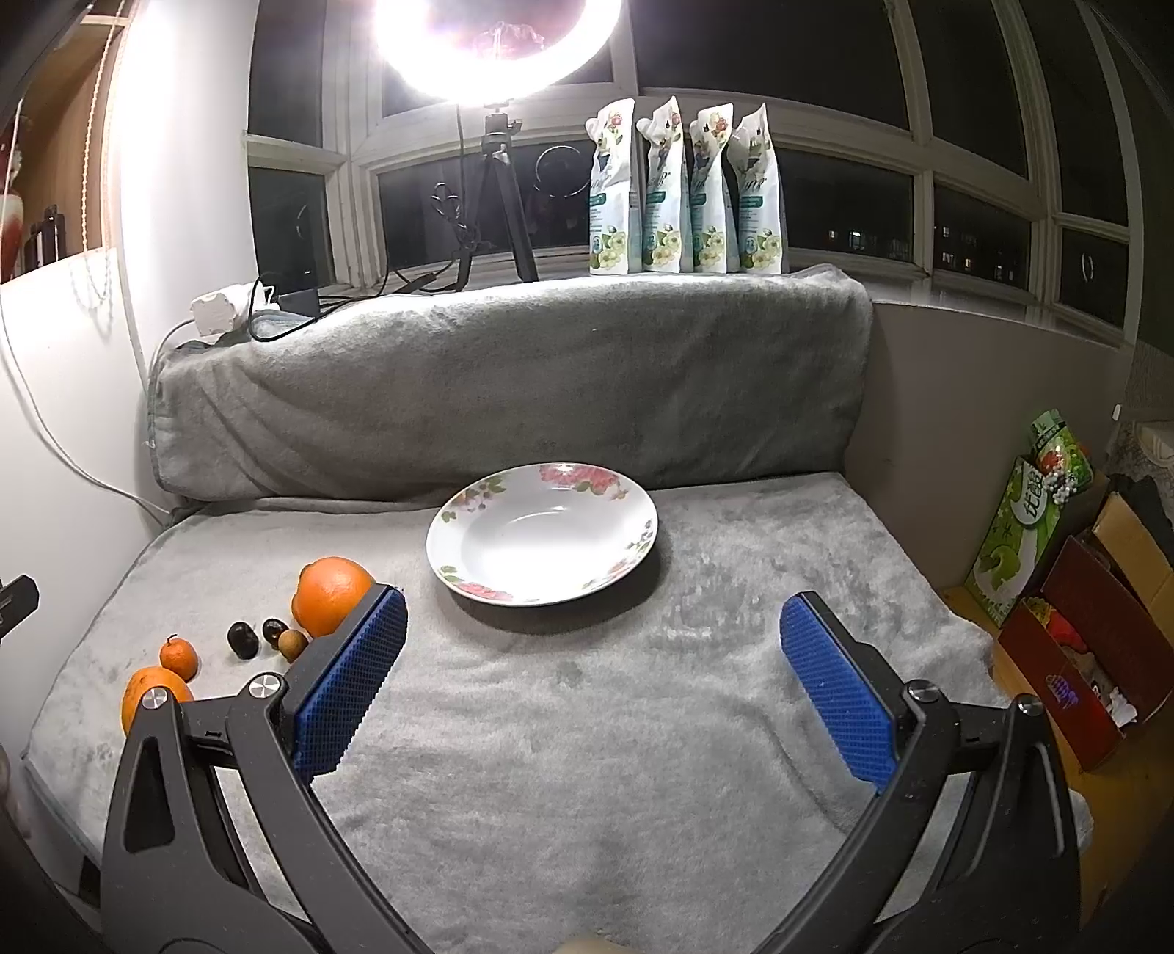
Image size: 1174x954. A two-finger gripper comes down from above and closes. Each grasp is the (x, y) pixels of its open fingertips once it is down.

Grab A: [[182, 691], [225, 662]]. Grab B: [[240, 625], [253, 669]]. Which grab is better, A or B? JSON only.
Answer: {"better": "B", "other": "misses"}

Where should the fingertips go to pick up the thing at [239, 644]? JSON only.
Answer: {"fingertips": [[221, 655], [267, 626]]}

